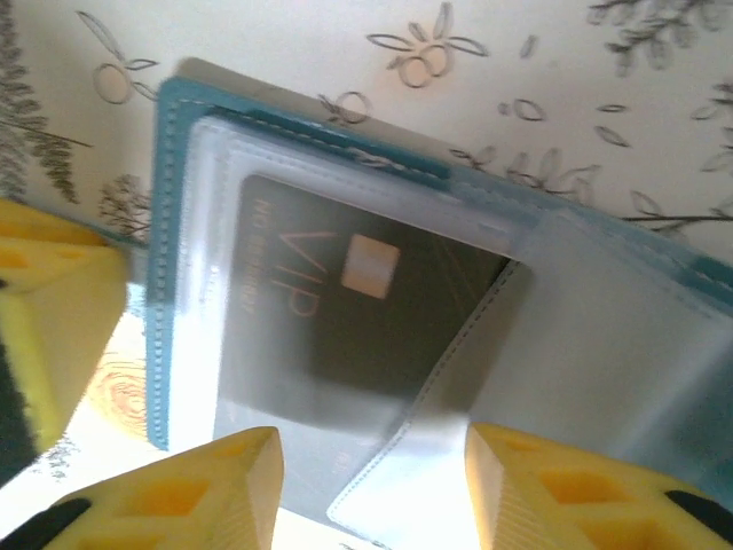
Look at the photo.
Quick one: depth of pixel (344, 81)? Use mm. No need to be exact.
81
Depth estimate for pixel (269, 269), please. Use mm. No need to be exact.
94
Check whether the distance from the camera to pixel (65, 442) is below 200 mm.
Yes
Pixel (266, 160) is less than 48 mm from camera, true?
No
How far is pixel (606, 104) to pixel (266, 160)? Use mm. No need to be exact.
60
Distance of pixel (269, 269) relative to pixel (65, 442)? Use mm. No need to be exact.
119
depth from camera for pixel (310, 409)
Use mm. No need to be exact.
106
So how far away from us is pixel (345, 512) in this picture? Use mm. No need to be exact.
119
